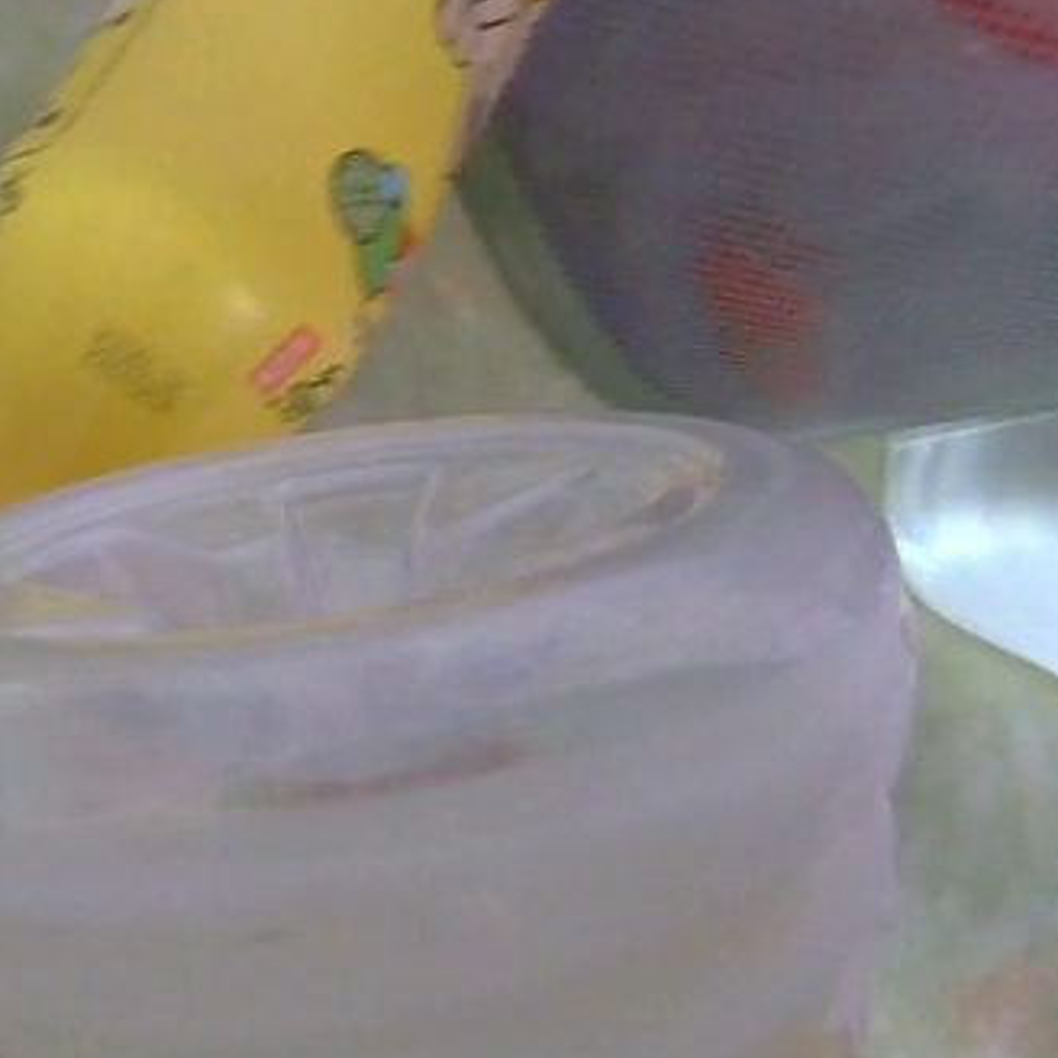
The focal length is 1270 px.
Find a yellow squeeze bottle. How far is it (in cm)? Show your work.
Location: (220, 191)
Endpoints: (35, 122), (378, 310)
Size in pixels = √((378 - 35)² + (310 - 122)²) = 391 px
Actual size ≈ 6.0 cm
Distance = focal length × actual size / size in pixels = 1270 × 6.0 / 391 = 19.5 cm
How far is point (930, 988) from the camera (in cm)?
43.6
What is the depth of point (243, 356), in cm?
19.7
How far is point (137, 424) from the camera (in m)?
0.193
